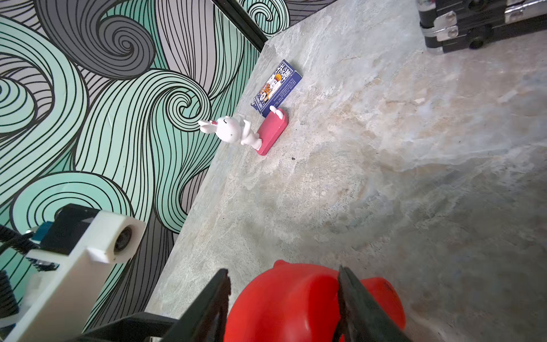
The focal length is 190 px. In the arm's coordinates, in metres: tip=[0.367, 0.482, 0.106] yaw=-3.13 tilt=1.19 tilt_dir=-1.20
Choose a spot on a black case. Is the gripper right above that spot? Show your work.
Black case: at (460, 24)
Where the gripper would land: (357, 290)
Error right in the picture: about 0.132 m
Error up in the picture: about 0.158 m
Picture right, in the arm's axes = (cos(yaw), sin(yaw)) = (cos(-3.13), sin(-3.13)) = (-1.000, -0.012)
Picture up, in the arm's axes = (-sin(yaw), cos(yaw)) = (0.012, -1.000)
Move = error right * picture right + error up * picture up = 0.132 * (-1.000, -0.012) + 0.158 * (0.012, -1.000) = (-0.130, -0.160) m
Target = tip + move = (0.367, 0.482) + (-0.130, -0.160) = (0.237, 0.322) m
Length of the move = sqrt((-0.130)^2 + (-0.160)^2) = 0.206 m
Lined up (within 0.02 m)? 0.206 >= 0.02, so no
